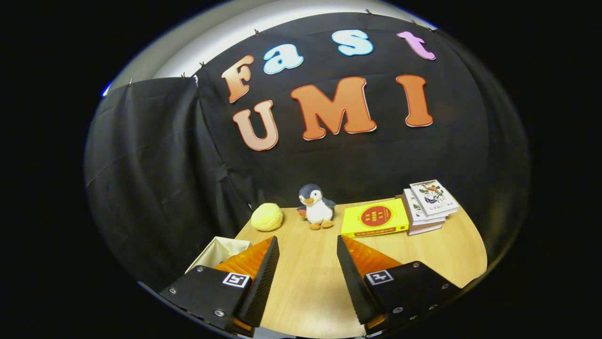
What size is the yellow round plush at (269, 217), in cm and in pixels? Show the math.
Actual size ≈ 16.0 cm
Edges: (250, 217), (283, 217)
Apparent size = 283 - 250 = 33 px
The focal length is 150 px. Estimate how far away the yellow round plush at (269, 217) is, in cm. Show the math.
Distance from the camera = focal length × actual size / apparent size = 150 × 16.0 / 33 = 72.7 cm
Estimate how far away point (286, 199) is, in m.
1.061
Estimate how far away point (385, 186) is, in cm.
75.2
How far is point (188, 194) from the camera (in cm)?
76.6
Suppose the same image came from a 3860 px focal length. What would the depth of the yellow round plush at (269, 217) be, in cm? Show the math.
Distance from the camera = focal length × actual size / apparent size = 3860 × 16.0 / 33 = 1871.5 cm
